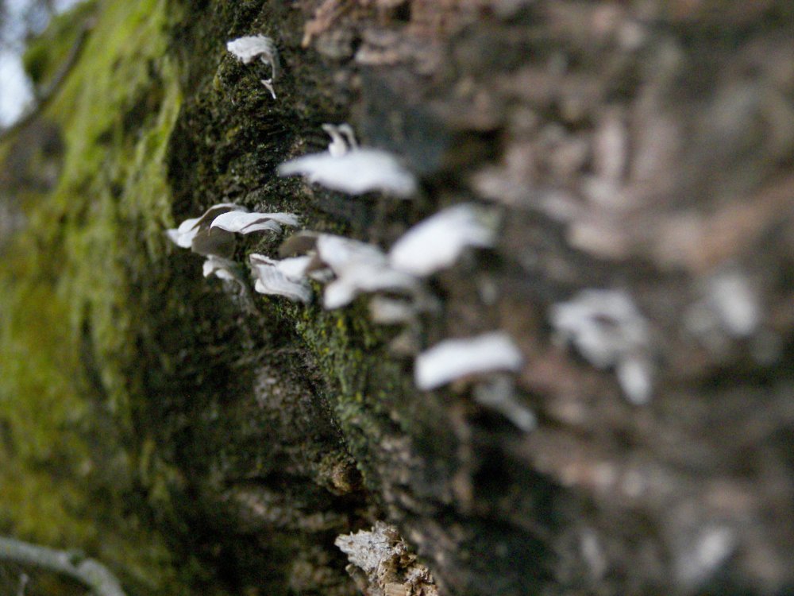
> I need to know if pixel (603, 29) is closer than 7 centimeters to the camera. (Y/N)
N
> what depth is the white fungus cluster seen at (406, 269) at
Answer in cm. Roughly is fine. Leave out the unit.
12
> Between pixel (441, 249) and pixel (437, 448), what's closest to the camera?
pixel (441, 249)
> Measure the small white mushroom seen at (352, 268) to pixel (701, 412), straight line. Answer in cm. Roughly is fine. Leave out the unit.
5
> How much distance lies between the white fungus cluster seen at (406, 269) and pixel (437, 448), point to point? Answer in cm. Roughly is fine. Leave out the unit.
3
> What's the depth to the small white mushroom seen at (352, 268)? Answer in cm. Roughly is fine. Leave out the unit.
12
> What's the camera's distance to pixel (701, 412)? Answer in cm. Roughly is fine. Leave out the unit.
11
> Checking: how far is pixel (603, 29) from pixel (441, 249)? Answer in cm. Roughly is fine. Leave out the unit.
4
